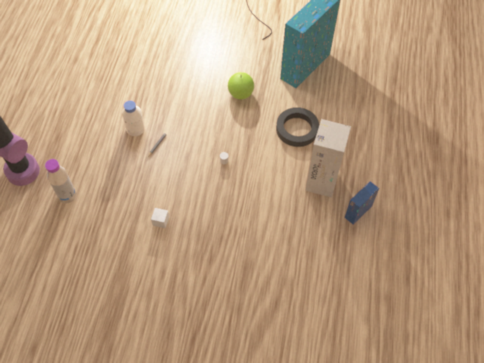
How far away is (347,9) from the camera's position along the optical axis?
5.928ft

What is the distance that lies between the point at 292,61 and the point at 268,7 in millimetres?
324

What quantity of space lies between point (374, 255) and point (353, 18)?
30.63 inches

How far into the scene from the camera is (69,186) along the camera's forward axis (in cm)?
141.4

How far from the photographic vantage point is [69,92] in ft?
5.359

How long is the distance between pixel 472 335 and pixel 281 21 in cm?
102.8

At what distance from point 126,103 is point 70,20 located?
466mm

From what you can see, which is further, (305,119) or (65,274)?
(305,119)

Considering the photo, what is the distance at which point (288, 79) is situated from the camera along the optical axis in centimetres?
163.5

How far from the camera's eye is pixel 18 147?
1.378 metres

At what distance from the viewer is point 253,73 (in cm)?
167.2

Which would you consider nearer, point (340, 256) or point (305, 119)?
point (340, 256)

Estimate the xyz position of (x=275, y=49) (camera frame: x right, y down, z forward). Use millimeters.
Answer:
(98, -385, 1720)

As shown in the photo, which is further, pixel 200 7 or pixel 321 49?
pixel 200 7

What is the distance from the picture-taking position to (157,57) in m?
1.703

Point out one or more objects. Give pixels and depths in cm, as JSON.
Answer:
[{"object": "bottle", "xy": [132, 119], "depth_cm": 149.8}]

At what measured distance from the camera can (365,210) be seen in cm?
142.6

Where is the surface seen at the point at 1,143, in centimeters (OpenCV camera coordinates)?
(-54.6, -8.7, 134.3)
